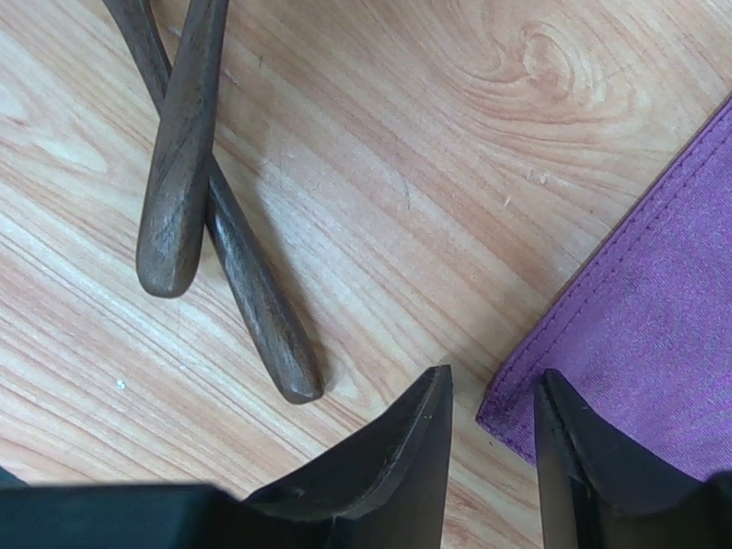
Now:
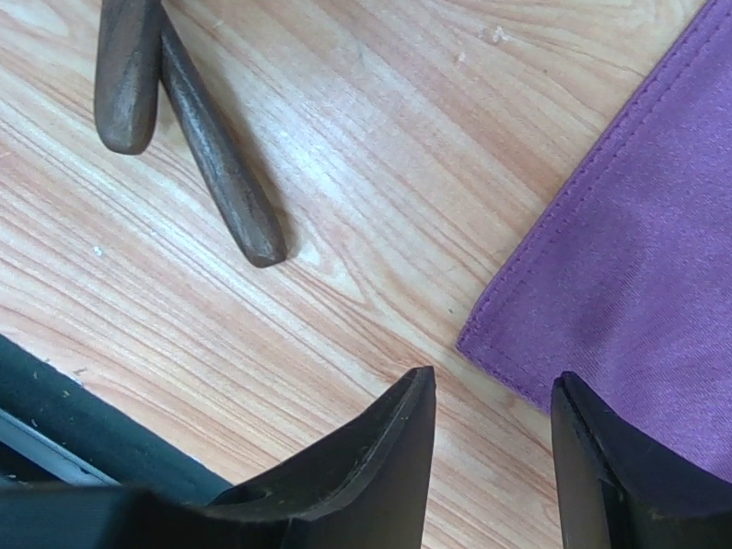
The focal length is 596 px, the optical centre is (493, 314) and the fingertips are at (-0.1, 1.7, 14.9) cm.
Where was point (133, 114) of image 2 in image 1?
[177, 260]
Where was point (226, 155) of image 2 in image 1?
[269, 295]
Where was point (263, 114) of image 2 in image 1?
[306, 250]
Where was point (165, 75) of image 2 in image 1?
[210, 218]
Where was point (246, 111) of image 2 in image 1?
[287, 247]
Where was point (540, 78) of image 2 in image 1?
[585, 217]
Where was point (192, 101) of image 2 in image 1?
[237, 243]
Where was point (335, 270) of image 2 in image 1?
[372, 403]
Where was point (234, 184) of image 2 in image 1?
[275, 324]
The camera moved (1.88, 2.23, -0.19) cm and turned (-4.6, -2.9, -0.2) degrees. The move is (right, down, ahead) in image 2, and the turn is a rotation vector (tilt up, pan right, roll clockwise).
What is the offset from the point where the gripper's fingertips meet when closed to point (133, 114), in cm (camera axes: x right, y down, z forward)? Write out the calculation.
Match in image 1: (177, 260)
Lens distortion: small
Corrected for the turn = (177, 260) rotated by (4.6, 2.9, 0.2) degrees = (212, 212)
Disparity in y = 212 - 114 = 98 px
Pixels from centre = 212 - 314 = -102 px
Depth = (focal length * move down - pixels from centre * move ahead) / disparity = (596 * 2.23 - (-102) * (-0.19)) / 98 = (1329.08 - 19.38) / 98 = 1309.7 / 98 = 13.4 cm
Right of the camera = (x - centre x) * depth / focal length = (133 - 493) * 13.4 / 596 = -8.1 cm
Down from the camera = (y - centre y) * depth / focal length = (114 - 314) * 13.4 / 596 = -4.5 cm
From the fingertips = (right, down, depth) - fingertips = (-8.1, -4.5, 13.4) - (-0.1, 1.7, 14.9) = (-8.0, -6.2, -1.5) cm
Between the fingers? no
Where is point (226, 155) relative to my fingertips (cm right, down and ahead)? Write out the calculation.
Match in image 1: (269, 295)
Lens distortion: small
Corrected for the turn = (269, 295) rotated by (4.6, 2.9, 0.2) degrees = (302, 247)
Disparity in y = 247 - 155 = 92 px
Pixels from centre = 247 - 314 = -67 px
Depth = (focal length * move down - pixels from centre * move ahead) / disparity = (596 * 2.23 - (-67) * (-0.19)) / 92 = (1329.08 - 12.73) / 92 = 1316.35 / 92 = 14.3 cm
Right of the camera = (x - centre x) * depth / focal length = (226 - 493) * 14.3 / 596 = -6.4 cm
Down from the camera = (y - centre y) * depth / focal length = (155 - 314) * 14.3 / 596 = -3.8 cm
From the fingertips = (right, down, depth) - fingertips = (-6.4, -3.8, 14.3) - (-0.1, 1.7, 14.9) = (-6.3, -5.5, -0.6) cm
Between the fingers? no
